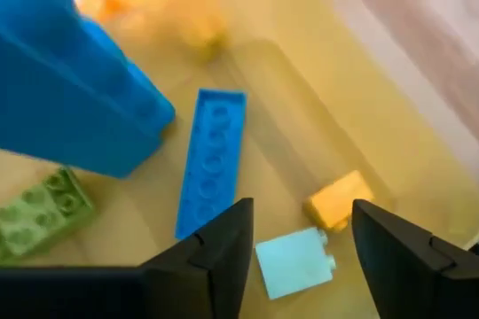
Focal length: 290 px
With a reach of 13 inches from the fingertips, would the gripper be able to touch the green block at 51,211 without moving the arm? Answer yes or no.
Answer:
yes
In the picture, is the small yellow brick at 328,204 further left or further right than the big blue block at 82,112?
Answer:
right
Should the big blue block at 82,112 go down or up in the frame in order to reach the small yellow brick at 328,204?
Answer:
down
